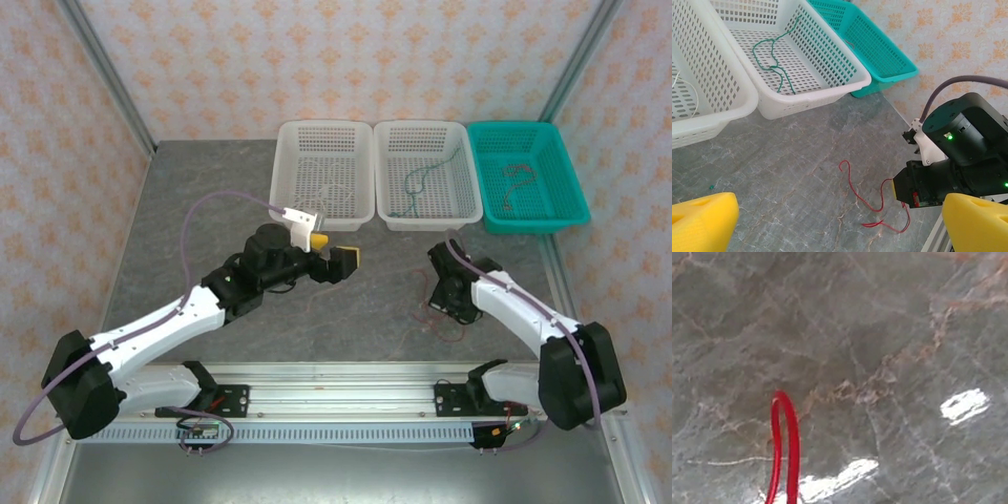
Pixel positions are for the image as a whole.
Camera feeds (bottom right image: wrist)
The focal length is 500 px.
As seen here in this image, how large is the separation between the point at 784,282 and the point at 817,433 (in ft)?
0.123

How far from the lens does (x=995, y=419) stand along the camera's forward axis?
0.127m

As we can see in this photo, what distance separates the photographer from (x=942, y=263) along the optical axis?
11.6 cm

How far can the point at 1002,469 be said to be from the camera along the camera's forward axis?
0.131 metres

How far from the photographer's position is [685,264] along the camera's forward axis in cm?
10.9

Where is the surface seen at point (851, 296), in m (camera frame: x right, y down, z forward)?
(0.002, -0.019, 0.115)

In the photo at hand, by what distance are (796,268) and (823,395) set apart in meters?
0.031

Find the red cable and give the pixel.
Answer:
(793,456)

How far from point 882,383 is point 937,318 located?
20 millimetres

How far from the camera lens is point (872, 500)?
129mm

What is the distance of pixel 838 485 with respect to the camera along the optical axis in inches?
5.01

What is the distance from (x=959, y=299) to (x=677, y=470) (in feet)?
0.259

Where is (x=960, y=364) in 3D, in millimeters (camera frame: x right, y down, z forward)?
(28, -3, 123)

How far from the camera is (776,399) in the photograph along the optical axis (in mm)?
120

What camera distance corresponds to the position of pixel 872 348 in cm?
11.9
